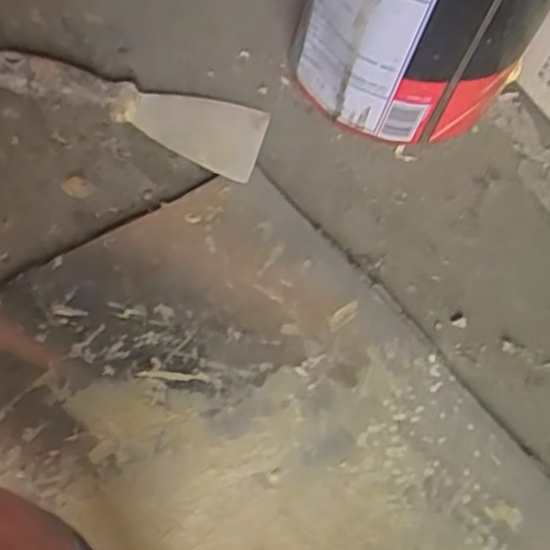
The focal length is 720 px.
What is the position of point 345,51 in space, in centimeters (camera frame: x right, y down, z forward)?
(4.4, -14.5, 49.7)

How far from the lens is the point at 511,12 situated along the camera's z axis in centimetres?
45.7

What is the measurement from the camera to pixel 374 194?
52.0 centimetres

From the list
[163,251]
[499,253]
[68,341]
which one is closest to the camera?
[68,341]

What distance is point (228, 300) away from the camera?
0.45 metres

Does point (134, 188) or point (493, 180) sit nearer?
point (134, 188)

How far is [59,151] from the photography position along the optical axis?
1.598 ft

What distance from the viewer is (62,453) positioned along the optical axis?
0.37 metres

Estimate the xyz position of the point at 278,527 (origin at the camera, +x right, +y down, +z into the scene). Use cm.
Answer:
(0.1, 13.2, 37.6)

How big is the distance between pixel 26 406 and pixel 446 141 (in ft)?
1.14

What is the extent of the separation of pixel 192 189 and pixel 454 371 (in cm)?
19.9

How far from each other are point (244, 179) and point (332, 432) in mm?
183

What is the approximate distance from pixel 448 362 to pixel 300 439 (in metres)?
0.11

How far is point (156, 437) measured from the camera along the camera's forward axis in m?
0.39

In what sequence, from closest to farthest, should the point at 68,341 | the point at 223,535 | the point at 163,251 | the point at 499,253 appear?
the point at 223,535 < the point at 68,341 < the point at 163,251 < the point at 499,253

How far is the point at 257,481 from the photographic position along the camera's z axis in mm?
387

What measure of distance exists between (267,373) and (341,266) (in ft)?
0.31

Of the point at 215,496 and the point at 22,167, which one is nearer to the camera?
the point at 215,496

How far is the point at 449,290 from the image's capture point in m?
0.48

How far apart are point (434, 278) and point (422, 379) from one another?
75mm

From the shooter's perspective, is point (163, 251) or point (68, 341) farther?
point (163, 251)

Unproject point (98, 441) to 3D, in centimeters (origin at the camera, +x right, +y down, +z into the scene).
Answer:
(-9.6, 9.1, 38.1)

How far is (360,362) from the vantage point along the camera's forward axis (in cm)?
43.9
